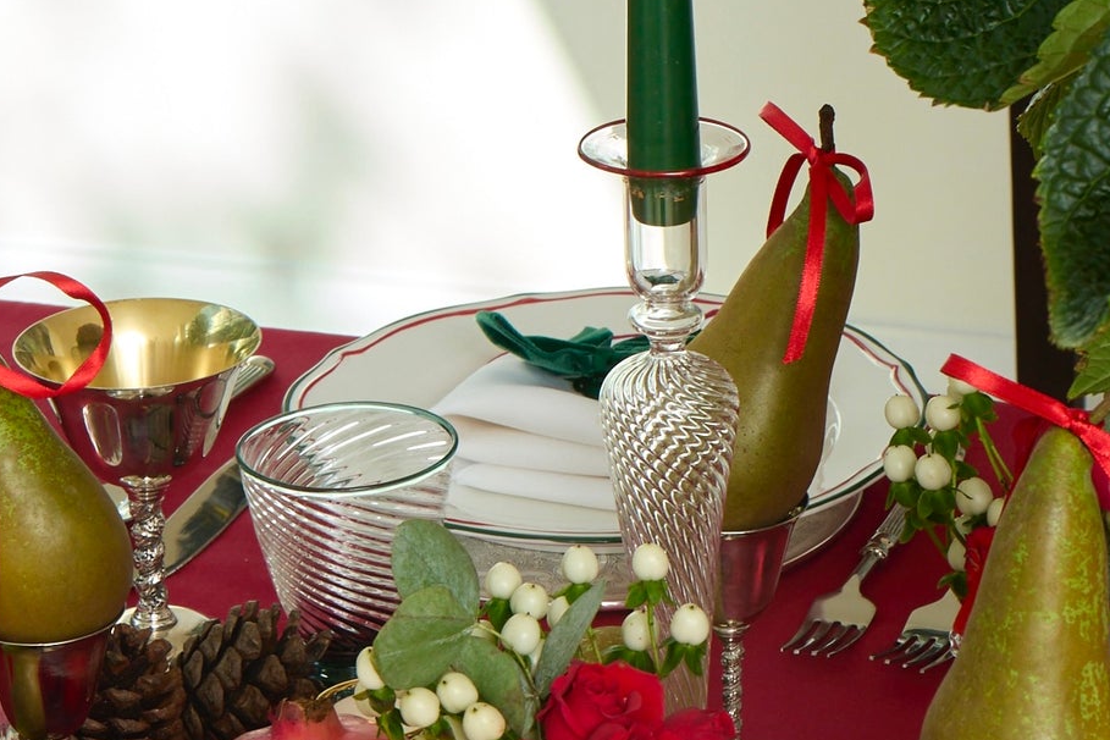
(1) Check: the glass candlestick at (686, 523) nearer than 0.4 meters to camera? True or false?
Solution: False.
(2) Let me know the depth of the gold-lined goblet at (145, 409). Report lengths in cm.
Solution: Around 110.9 centimeters.
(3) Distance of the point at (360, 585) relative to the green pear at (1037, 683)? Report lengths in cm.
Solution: Around 32.4 centimeters.
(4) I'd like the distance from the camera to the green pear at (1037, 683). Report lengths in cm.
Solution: Around 81.3 centimeters.
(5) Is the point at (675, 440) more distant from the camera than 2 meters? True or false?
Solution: False.
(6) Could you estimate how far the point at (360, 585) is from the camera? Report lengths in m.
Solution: Around 1.068 meters.
